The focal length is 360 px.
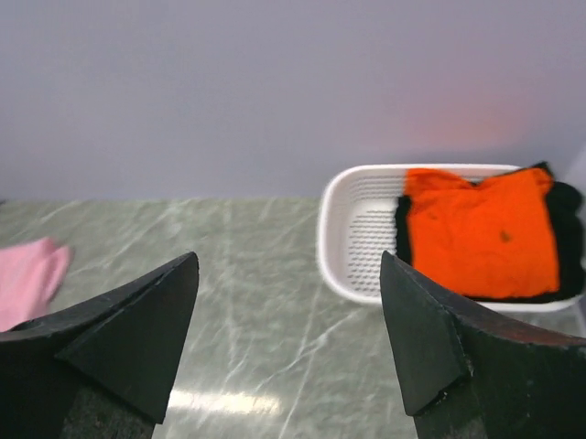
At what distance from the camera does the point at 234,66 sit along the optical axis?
0.480 m

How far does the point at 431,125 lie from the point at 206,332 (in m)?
0.473

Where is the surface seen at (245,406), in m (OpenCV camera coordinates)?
(-0.077, 0.268, 0.507)

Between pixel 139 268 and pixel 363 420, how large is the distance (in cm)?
45.6

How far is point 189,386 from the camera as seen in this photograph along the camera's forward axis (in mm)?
532

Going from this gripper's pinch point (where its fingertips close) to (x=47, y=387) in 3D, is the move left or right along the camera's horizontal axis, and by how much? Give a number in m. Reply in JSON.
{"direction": "left", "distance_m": 0.039}

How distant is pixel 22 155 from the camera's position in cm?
67.6

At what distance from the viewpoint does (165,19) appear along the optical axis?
17.05 inches

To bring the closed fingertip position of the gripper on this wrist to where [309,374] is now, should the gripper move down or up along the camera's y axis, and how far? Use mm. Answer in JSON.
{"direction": "down", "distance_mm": 208}

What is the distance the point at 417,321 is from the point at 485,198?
1.771 ft

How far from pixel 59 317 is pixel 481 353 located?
8.9 cm

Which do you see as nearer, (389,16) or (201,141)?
(389,16)

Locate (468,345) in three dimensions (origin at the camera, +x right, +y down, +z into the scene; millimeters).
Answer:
(33, 25, 70)

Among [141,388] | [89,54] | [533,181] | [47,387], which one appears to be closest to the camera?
[47,387]

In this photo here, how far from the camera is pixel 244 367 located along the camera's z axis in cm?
53.7

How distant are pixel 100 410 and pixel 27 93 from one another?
646 mm

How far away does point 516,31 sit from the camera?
41.0 cm

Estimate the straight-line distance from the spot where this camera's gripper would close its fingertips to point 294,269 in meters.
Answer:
0.468

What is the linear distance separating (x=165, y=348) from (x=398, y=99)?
0.477 metres

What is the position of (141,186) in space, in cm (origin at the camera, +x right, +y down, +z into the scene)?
(-32.0, -6.4, 72.4)

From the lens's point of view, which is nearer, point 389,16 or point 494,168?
point 389,16

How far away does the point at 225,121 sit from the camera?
562 millimetres

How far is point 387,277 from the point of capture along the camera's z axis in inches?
5.33

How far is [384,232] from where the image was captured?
62.0 cm

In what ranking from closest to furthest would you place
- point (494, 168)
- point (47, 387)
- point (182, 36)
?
point (47, 387)
point (182, 36)
point (494, 168)

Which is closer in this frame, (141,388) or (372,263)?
(141,388)

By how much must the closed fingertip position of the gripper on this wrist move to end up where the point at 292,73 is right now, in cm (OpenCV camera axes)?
(-0.5, -21.2, 33.3)
